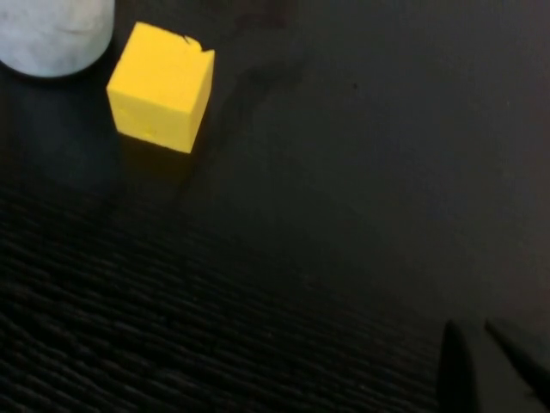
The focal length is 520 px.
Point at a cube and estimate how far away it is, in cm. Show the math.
Location: (161, 86)
Edge pixels: (142, 140), (177, 34)
Apparent span = √((177 - 142)² + (140 - 34)²) = 112 px
Actual span ≈ 5.0 cm
Distance = focal length · actual span / apparent span = 520 · 5.0 / 112 = 23.2 cm
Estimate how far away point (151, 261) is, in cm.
22.5
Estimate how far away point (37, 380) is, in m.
0.200
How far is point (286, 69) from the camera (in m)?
0.278
